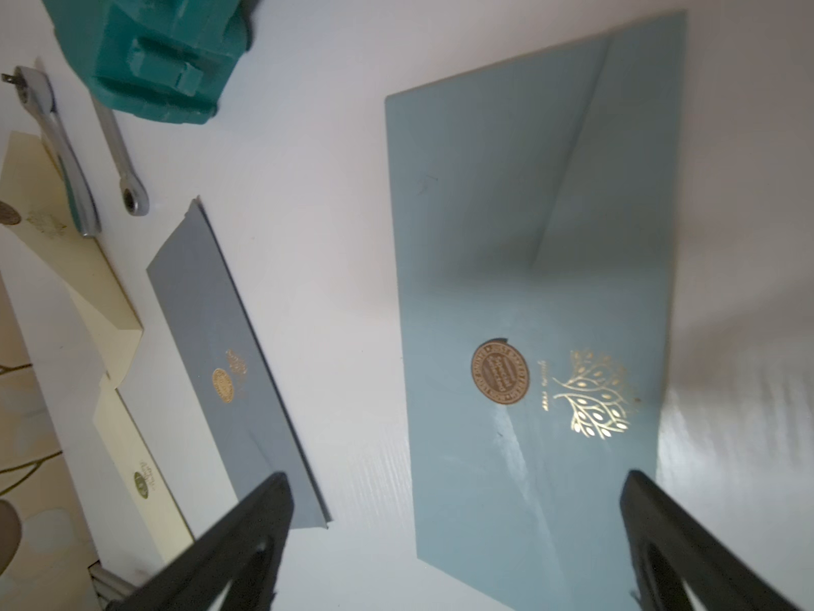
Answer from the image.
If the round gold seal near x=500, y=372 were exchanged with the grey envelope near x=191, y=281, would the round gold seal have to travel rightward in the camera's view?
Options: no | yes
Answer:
no
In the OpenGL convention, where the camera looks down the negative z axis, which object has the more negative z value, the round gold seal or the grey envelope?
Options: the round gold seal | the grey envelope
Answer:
the grey envelope
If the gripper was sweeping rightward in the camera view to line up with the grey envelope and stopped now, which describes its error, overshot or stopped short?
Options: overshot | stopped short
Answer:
overshot
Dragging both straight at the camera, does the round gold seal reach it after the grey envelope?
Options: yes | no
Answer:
no
